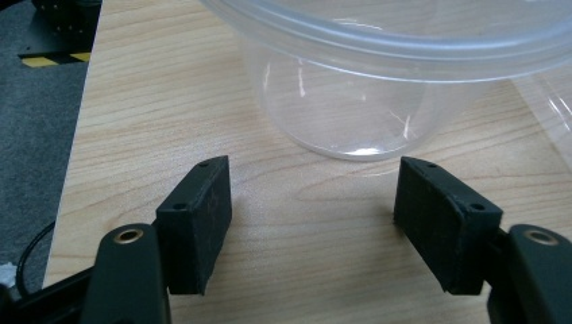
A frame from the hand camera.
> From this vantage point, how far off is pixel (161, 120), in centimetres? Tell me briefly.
Pixel (161, 120) sits 12.7 centimetres from the camera.
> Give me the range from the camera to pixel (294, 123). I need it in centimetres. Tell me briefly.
Along the camera's viewing axis, pixel (294, 123) is 12.2 centimetres out.
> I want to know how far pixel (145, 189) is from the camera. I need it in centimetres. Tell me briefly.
Pixel (145, 189) has a depth from the camera of 11.1 centimetres.
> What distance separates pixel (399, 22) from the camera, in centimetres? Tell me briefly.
In camera coordinates, pixel (399, 22) has a depth of 15.8 centimetres.
